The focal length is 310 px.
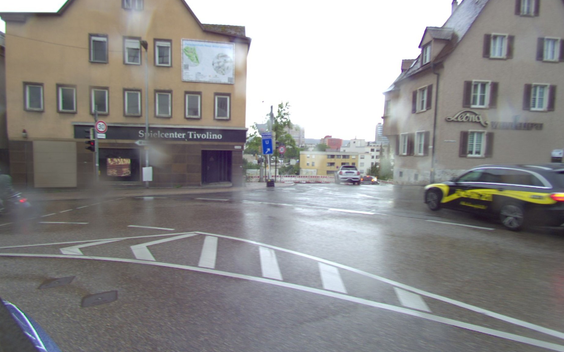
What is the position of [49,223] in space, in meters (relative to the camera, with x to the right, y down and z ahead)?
(-6.61, 1.33, 8.51)

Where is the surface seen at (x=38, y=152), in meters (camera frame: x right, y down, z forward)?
(-14.17, -1.33, 17.42)

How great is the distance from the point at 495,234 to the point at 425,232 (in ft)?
4.80

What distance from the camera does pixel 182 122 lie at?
60.7 feet

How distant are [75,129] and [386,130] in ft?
77.0

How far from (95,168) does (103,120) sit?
9.36ft

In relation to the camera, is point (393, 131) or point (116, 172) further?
point (393, 131)

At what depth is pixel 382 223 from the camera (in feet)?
25.3

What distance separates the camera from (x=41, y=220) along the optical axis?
9.25 meters

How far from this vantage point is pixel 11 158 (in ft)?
56.1

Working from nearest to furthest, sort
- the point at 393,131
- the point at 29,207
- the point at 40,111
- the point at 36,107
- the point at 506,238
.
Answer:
the point at 506,238 → the point at 29,207 → the point at 40,111 → the point at 36,107 → the point at 393,131

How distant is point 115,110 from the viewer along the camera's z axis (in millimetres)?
17761

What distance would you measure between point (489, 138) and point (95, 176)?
25.3 m

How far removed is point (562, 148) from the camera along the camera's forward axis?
837 inches

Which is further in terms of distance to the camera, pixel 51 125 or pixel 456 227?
pixel 51 125

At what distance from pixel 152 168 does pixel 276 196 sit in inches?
356

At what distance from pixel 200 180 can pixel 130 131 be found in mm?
4875

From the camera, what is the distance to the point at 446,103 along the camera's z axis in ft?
66.7

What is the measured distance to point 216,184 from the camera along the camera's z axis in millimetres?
21203

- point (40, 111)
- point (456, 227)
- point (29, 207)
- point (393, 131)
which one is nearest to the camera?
point (456, 227)

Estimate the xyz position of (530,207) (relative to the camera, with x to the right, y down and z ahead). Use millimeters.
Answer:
(5054, 629, 6363)

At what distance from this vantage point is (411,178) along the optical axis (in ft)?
78.7

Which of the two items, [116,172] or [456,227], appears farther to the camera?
[116,172]
